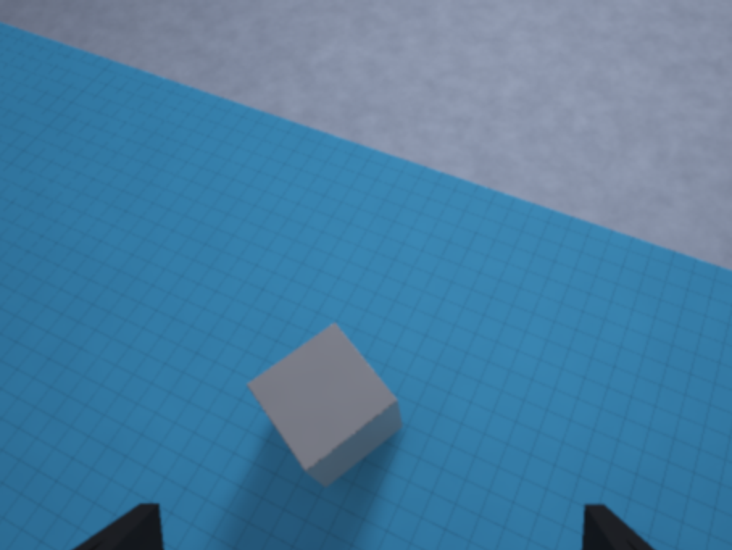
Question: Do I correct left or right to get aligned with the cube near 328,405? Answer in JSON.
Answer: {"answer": "left"}

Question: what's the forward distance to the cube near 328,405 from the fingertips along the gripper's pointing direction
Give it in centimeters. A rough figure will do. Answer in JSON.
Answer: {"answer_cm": 4}

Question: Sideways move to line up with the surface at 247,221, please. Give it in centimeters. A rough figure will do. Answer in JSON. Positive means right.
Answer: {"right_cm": -6}

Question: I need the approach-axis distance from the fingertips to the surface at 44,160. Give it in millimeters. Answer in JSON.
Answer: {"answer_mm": 139}

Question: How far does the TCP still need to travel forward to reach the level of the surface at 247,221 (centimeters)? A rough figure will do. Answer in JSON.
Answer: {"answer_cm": 12}

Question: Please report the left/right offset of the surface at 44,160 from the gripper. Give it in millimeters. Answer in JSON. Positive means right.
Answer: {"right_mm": -157}

